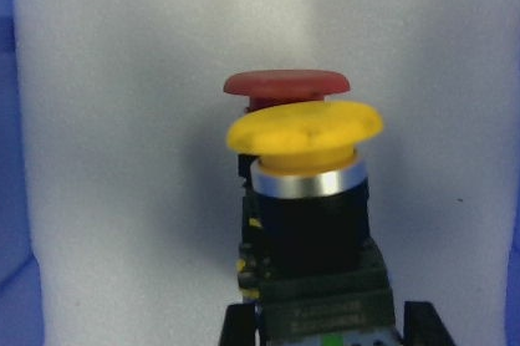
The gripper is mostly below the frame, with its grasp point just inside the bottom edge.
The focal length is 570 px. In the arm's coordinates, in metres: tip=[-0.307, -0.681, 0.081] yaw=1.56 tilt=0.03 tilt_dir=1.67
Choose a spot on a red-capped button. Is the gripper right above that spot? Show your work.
Red-capped button: pixel (274, 86)
Going straight down, the gripper lands at: (330, 339)
Offset right in the picture ≈ -0.015 m
Offset up in the picture ≈ 0.070 m
Picture right, in the arm's axes = (cos(yaw), sin(yaw)) = (cos(1.56), sin(1.56)) = (0.011, 1.000)
Picture up, in the arm's axes = (-sin(yaw), cos(yaw)) = (-1.000, 0.011)
Move = offset right × picture right + offset up × picture up = -0.015 × (0.011, 1.000) + 0.070 × (-1.000, 0.011) = (-0.070, -0.014) m
New position = tip + move = (-0.307, -0.681) + (-0.070, -0.014) = (-0.377, -0.695) m
Distance to move = √((-0.070)² + (-0.014)²) = 0.071 m
Lined up (within 0.02 m)? 0.071 ≥ 0.02, so no
